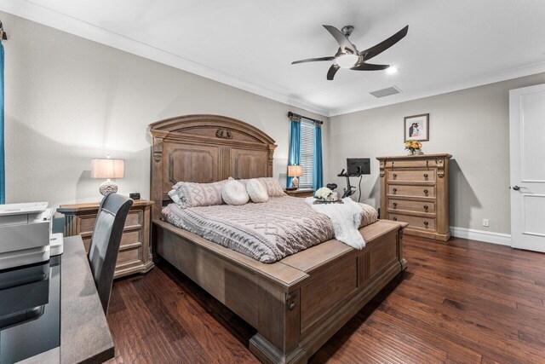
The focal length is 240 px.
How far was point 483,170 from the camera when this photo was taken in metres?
4.01

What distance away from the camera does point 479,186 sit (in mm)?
4059

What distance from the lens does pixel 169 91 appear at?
11.0 ft

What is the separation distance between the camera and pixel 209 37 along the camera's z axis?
2887 mm

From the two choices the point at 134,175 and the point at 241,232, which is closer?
the point at 241,232

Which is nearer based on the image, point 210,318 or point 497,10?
point 210,318

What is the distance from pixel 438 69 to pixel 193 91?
3771mm

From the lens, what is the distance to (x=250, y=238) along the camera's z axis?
1797 millimetres

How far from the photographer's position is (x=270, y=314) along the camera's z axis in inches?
59.1

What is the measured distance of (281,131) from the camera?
16.2 feet

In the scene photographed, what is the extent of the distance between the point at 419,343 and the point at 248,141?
3.46m

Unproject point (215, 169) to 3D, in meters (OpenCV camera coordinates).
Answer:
(-0.88, -0.20, 3.74)

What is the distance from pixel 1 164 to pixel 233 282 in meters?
2.34

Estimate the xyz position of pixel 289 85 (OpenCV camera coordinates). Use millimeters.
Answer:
(305, -1770, 4402)

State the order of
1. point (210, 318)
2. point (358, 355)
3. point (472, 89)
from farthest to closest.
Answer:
point (472, 89)
point (210, 318)
point (358, 355)

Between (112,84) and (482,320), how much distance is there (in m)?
4.34

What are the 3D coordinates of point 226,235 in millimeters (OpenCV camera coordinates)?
(-378, 445, 1984)

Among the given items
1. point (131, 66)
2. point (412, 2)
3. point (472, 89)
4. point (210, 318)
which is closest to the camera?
point (210, 318)

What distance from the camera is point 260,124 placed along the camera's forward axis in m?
4.53

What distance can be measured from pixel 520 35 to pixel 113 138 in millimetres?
4971

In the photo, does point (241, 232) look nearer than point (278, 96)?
Yes

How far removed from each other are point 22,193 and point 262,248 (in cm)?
246

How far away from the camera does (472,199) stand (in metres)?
4.13
